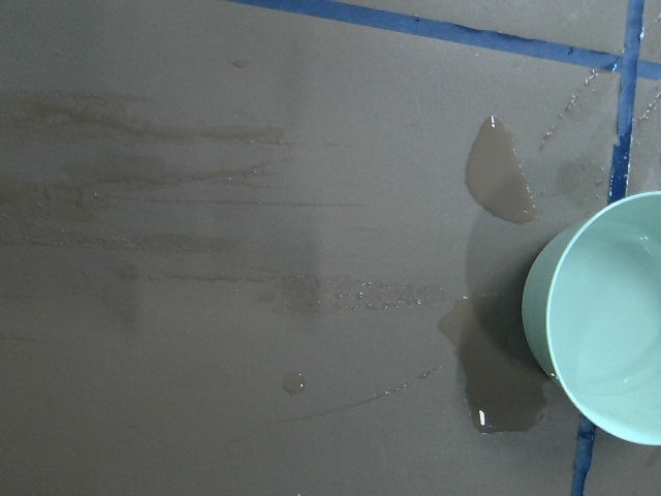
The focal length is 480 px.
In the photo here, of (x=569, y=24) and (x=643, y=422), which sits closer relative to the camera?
(x=643, y=422)

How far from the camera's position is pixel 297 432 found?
25.4cm

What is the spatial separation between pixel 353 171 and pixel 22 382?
0.653ft

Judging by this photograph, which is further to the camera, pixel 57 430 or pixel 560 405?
pixel 560 405

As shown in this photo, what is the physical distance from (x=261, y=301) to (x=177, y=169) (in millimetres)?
80

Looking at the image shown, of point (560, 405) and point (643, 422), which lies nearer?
point (643, 422)

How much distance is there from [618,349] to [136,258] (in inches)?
10.47

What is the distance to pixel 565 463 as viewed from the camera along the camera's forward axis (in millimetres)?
271

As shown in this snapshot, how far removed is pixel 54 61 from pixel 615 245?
31.3 centimetres

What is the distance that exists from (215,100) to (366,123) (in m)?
0.080

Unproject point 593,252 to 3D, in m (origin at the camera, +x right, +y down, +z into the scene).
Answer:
(0.146, 0.001, 0.267)

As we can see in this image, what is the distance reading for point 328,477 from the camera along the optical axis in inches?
10.06

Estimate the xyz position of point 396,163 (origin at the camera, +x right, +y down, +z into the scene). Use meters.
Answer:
(0.035, -0.047, 0.260)

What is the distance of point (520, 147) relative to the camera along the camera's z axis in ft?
0.878

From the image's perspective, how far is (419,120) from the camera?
0.261 metres

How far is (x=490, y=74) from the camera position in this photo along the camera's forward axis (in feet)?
0.871

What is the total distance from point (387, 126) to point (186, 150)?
0.350ft

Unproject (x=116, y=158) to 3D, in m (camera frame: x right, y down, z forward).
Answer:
(-0.109, -0.047, 0.243)

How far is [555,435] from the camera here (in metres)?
0.270

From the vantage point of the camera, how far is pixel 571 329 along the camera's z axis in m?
0.267

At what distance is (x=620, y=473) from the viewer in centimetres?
27.4
